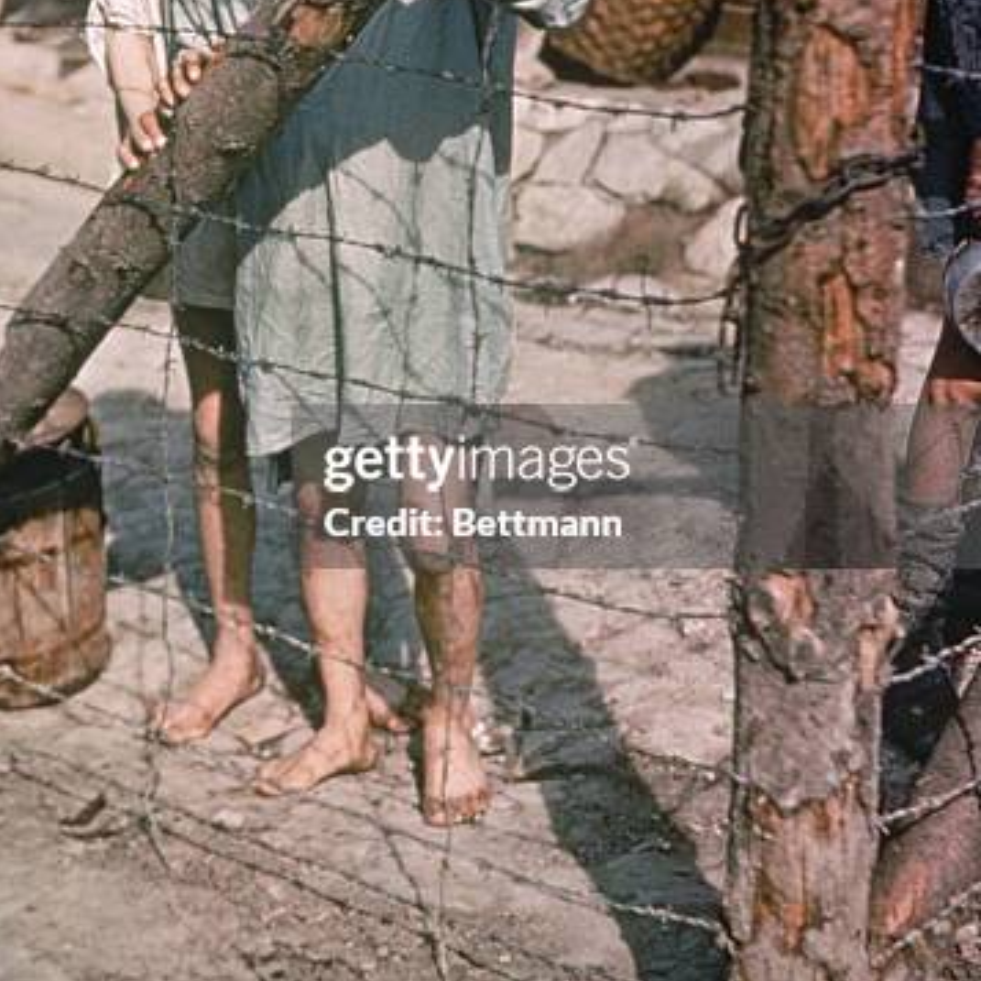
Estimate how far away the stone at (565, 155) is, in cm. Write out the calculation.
Opposite edges: (593, 120), (555, 183)
True size ~ 29.4 cm
Apparent size = sqrt((593 - 555)**2 + (183 - 120)**2) = 74 px
Focal length ~ 1900 px
Distance from the camera = focal length * true size / apparent size = 1900 * 29.4 / 74 = 754.9 cm
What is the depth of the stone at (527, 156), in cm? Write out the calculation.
Opposite edges: (523, 126), (519, 179)
True size ~ 21.4 cm
Apparent size = sqrt((523 - 519)**2 + (179 - 126)**2) = 53 px
Distance from the camera = focal length * true size / apparent size = 1900 * 21.4 / 53 = 767.2 cm
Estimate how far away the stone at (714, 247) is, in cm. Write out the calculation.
Opposite edges: (732, 198), (699, 279)
True size ~ 32.8 cm
Apparent size = sqrt((732 - 699)**2 + (279 - 198)**2) = 87 px
Distance from the camera = focal length * true size / apparent size = 1900 * 32.8 / 87 = 716.3 cm
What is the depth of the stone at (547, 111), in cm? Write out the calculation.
Opposite edges: (513, 106), (591, 111)
True size ~ 31.4 cm
Apparent size = sqrt((591 - 513)**2 + (111 - 106)**2) = 78 px
Distance from the camera = focal length * true size / apparent size = 1900 * 31.4 / 78 = 764.9 cm
